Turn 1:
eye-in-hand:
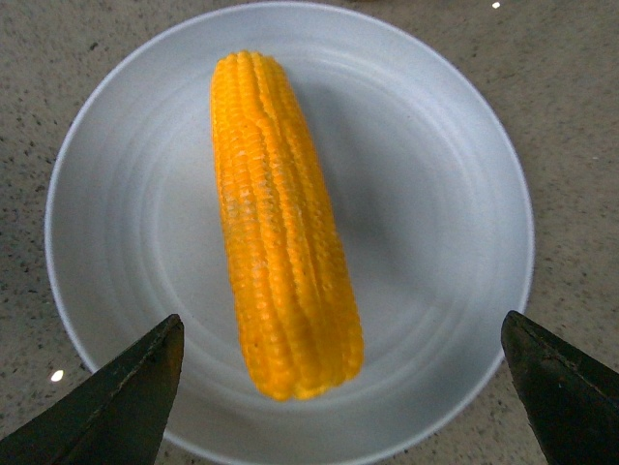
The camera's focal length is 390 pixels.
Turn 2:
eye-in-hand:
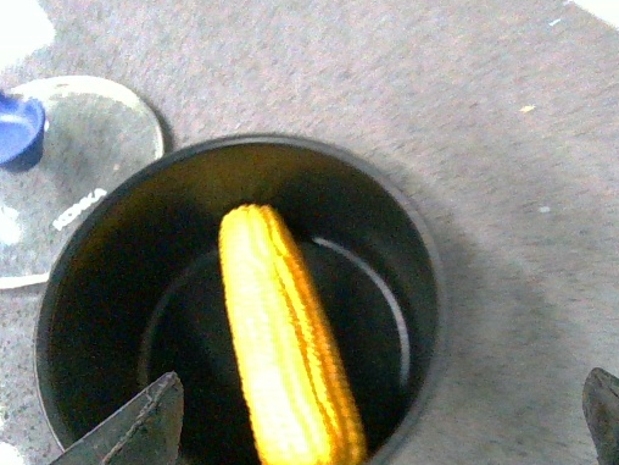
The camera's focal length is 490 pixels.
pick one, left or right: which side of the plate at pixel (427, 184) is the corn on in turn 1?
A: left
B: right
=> A
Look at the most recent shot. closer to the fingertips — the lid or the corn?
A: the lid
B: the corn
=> B
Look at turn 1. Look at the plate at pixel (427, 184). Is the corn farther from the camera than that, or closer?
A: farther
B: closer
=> B
